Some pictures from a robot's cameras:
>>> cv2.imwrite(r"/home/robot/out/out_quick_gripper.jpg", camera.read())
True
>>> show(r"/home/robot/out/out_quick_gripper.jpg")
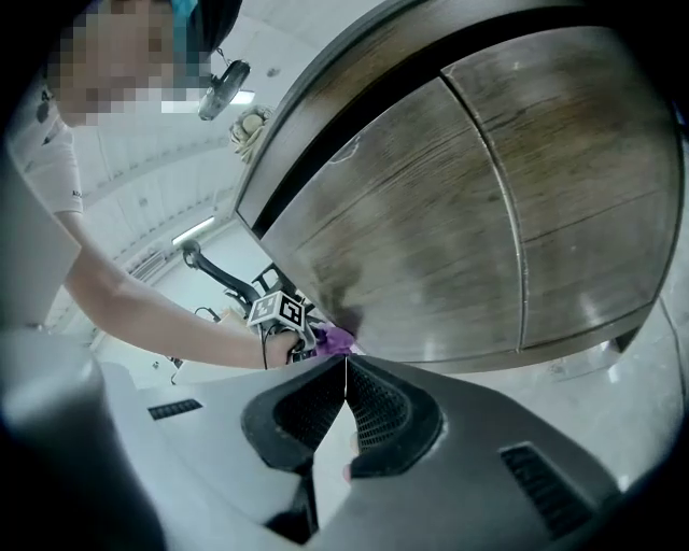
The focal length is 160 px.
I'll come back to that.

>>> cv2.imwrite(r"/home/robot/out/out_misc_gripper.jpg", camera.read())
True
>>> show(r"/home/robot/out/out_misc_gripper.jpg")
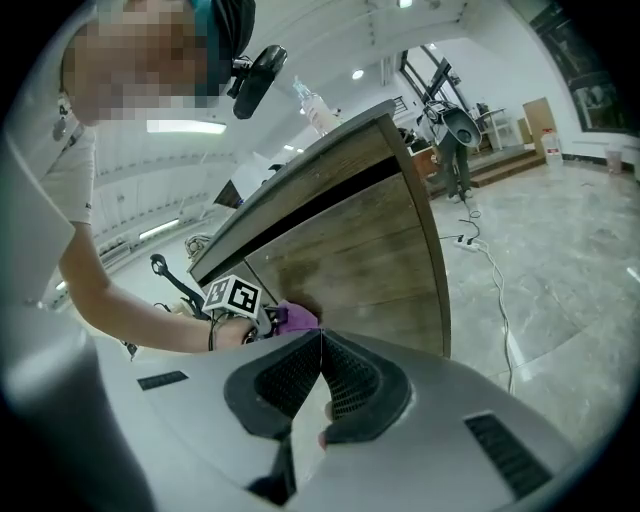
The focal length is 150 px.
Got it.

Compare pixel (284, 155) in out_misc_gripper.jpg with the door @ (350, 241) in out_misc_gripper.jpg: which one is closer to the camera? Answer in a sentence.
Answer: The nearer one is the door @ (350, 241) in out_misc_gripper.jpg.
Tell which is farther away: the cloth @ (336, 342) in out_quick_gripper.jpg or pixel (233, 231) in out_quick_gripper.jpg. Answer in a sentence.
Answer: The more distant is pixel (233, 231) in out_quick_gripper.jpg.
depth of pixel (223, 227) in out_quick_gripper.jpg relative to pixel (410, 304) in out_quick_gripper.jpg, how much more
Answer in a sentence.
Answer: That's about 3750 millimetres.
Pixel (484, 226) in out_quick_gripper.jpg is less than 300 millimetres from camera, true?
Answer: yes
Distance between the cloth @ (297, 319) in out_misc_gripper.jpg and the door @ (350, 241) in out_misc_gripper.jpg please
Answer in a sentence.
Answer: My estimate is 219 millimetres.
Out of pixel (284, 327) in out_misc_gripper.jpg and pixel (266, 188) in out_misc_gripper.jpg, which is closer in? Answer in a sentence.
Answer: Pixel (266, 188) in out_misc_gripper.jpg is nearer.
